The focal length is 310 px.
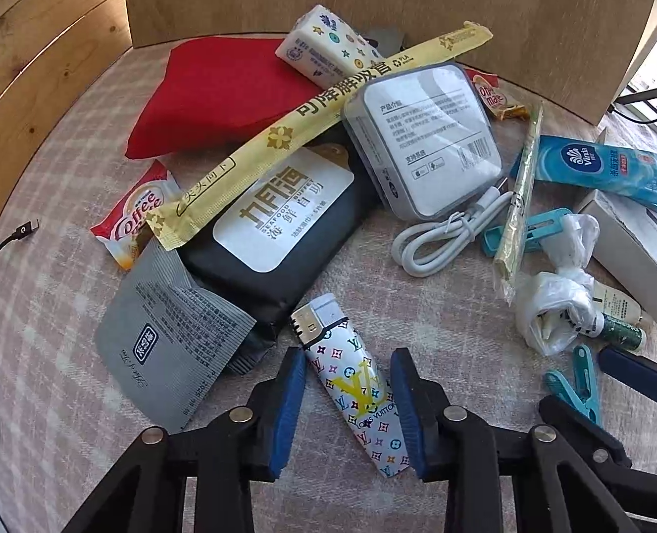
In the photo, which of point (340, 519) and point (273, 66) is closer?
point (340, 519)

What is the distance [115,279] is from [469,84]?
0.214 metres

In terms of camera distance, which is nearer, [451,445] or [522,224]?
[451,445]

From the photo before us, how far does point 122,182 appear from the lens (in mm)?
164

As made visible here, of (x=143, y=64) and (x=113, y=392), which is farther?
(x=143, y=64)

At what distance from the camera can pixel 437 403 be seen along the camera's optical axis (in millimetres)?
79

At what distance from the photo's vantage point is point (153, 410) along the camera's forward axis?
0.360ft

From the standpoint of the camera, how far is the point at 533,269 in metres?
0.138

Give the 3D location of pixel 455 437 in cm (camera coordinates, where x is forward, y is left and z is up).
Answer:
(6.4, -3.2, -4.4)

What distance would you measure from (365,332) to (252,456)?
7.6cm

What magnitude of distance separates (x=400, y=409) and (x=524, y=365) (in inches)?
2.94

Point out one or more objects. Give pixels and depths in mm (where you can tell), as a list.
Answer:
- patterned lighter (354,389): 109 mm
- checked cloth (82,218)

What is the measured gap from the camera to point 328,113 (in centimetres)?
13.0

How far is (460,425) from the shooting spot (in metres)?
0.067

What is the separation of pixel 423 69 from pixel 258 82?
0.283 ft

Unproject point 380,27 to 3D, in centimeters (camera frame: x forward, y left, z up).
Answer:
(20.6, -4.2, 21.3)

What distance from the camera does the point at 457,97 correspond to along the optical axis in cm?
12.3

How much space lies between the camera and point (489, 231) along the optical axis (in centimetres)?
13.6
